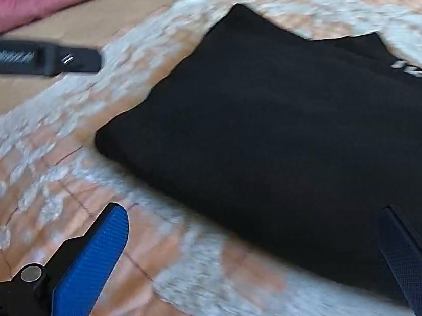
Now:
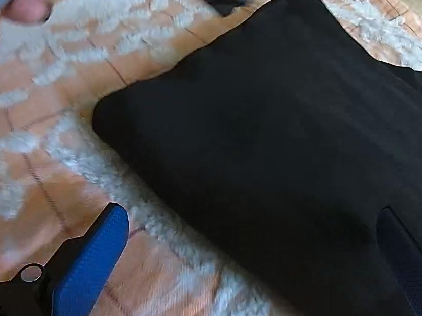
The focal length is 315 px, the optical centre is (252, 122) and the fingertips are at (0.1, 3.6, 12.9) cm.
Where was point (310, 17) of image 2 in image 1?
[251, 26]
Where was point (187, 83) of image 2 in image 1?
[157, 108]
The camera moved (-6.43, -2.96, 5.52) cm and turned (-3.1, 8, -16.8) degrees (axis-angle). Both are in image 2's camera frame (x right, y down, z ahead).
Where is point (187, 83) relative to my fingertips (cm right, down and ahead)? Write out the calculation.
Match in image 1: (157, 108)
Lens distortion: too large to triangulate
Depth by eye ≈ 15.5 cm
Right of the camera = (x - centre x) × depth / focal length = (187 - 252) × 15.5 / 315 = -3.2 cm
Down from the camera = (y - centre y) × depth / focal length = (83 - 122) × 15.5 / 315 = -1.9 cm
Offset = (right, down, depth) - fingertips = (-3.2, -1.9, 15.5) - (0.1, 3.6, 12.9) = (-3.3, -5.5, 2.6) cm
Between the fingers? no
